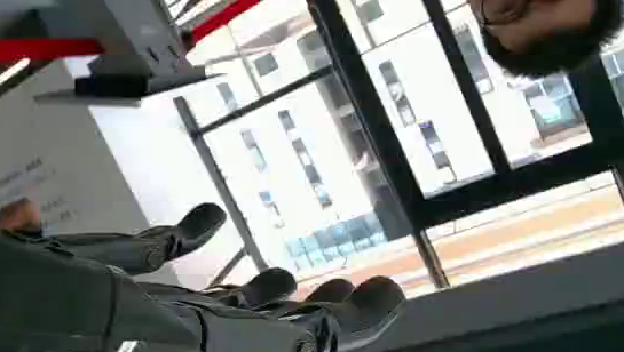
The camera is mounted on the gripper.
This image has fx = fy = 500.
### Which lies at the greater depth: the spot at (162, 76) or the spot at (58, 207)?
The spot at (58, 207).

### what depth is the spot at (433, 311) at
Approximately 3.46 m.

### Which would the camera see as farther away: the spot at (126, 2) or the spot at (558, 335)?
The spot at (558, 335).

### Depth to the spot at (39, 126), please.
Approximately 3.23 m.

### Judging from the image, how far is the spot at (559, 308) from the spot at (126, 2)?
Approximately 3.04 m.

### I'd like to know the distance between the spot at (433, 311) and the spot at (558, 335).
Approximately 0.74 m.

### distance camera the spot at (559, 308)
Approximately 3.17 m.

